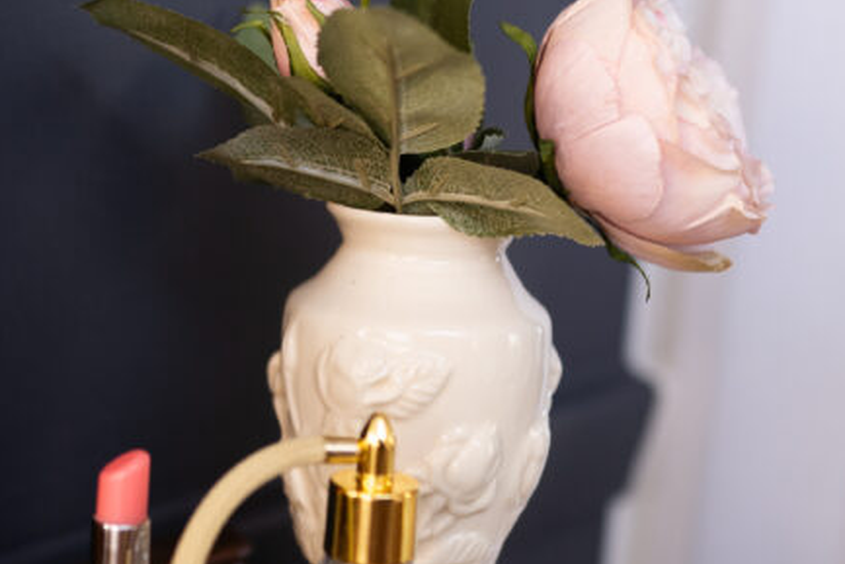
### How distant is the cream ceramic vase at column 428, row 383 from the floral arrangement at column 430, row 110, in inches? Number only.
3.0

